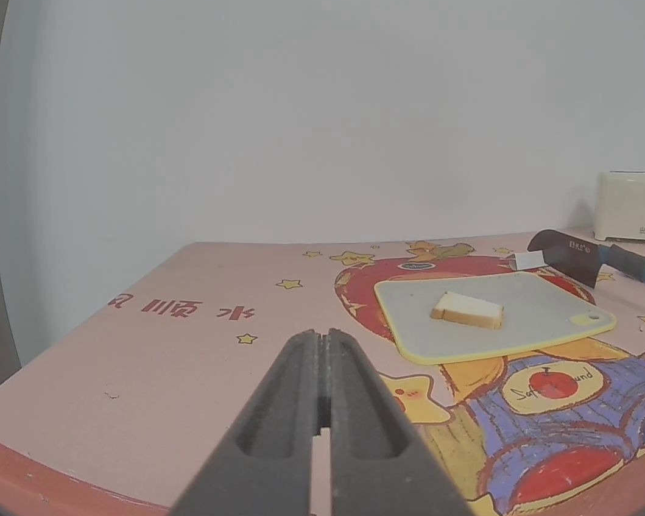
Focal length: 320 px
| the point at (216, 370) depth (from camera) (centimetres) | 27.0 |
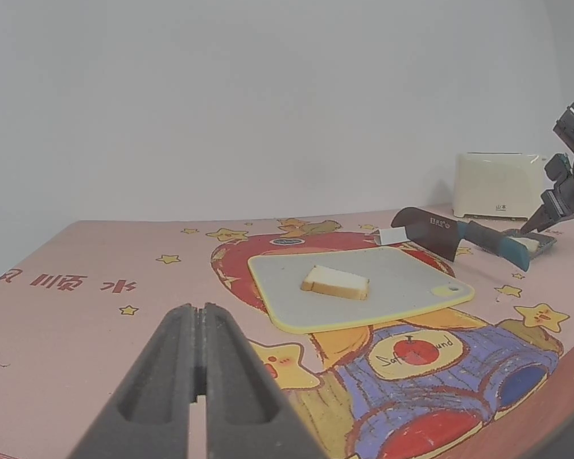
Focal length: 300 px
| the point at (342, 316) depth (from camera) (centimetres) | 32.4 |
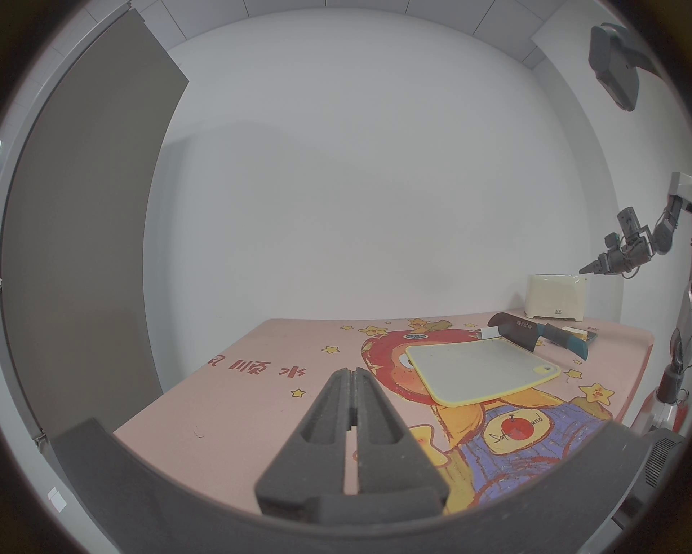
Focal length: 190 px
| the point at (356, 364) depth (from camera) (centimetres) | 32.1 |
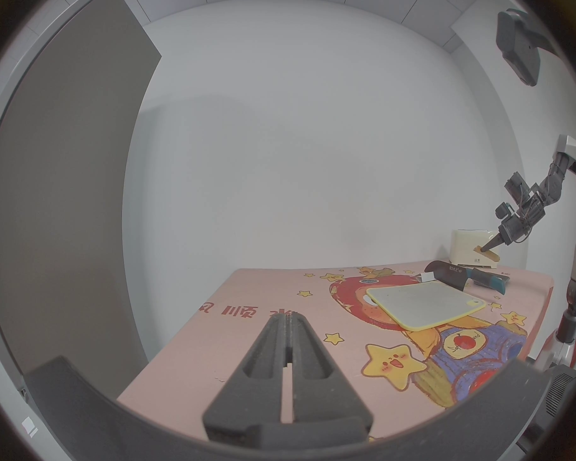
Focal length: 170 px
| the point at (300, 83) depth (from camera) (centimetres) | 60.9 |
